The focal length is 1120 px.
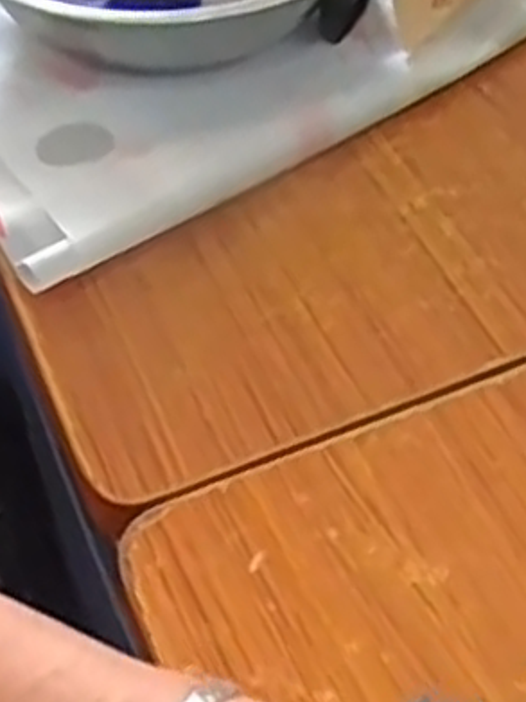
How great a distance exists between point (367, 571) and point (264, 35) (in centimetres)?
24.0

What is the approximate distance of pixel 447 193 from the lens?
0.47m

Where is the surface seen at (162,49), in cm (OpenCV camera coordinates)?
(-4.3, -12.8, 46.7)

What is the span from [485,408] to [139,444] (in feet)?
0.41

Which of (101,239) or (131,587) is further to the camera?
(101,239)

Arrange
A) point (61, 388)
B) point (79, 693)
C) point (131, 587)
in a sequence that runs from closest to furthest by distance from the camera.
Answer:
point (79, 693) < point (131, 587) < point (61, 388)

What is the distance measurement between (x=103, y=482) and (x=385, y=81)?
0.734 ft

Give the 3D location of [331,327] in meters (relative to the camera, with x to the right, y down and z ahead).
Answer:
(0.026, -0.009, 0.431)

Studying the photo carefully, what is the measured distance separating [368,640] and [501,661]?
0.136 ft

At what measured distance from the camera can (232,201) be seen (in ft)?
1.49

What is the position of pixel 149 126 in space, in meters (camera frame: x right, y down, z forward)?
(-0.047, -0.094, 0.465)

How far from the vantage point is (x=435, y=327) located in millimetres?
434

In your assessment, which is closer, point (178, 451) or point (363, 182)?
point (178, 451)

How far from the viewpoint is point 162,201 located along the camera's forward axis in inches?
16.96

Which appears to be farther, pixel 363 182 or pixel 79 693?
pixel 363 182

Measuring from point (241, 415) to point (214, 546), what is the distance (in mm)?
52

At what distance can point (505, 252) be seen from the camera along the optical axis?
1.505 feet

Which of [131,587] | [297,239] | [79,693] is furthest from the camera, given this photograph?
[297,239]

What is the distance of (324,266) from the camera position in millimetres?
443

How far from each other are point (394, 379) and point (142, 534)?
10.9cm

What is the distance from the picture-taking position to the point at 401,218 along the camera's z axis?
0.46 m

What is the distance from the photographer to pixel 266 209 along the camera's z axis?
455mm

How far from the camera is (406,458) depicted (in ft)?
1.31
